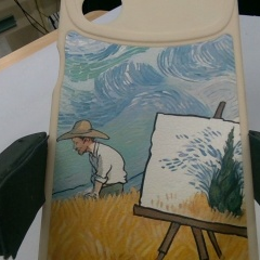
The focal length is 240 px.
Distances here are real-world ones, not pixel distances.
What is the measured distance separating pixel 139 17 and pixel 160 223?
78mm

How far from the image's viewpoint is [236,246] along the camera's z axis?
78mm

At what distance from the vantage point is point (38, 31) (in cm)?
149.8

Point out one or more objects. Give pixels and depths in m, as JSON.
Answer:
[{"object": "phone case", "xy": [146, 135], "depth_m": 0.083}]

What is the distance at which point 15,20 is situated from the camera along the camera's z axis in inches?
53.16

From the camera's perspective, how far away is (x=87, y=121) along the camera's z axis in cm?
8.4

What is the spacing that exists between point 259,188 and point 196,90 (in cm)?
4.0

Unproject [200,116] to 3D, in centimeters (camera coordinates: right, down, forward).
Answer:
(2.5, -0.5, 8.5)

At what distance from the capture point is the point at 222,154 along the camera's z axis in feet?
0.270

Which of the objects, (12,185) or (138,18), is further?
(138,18)

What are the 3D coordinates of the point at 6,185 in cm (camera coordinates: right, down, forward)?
(-3.3, 1.5, 6.0)

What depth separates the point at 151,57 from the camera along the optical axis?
89 millimetres

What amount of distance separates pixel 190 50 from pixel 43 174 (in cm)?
7.0

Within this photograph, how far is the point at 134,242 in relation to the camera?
0.254 ft

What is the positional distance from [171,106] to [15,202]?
0.059 meters

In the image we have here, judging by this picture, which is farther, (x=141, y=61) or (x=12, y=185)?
(x=141, y=61)

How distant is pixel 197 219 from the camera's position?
0.079 meters
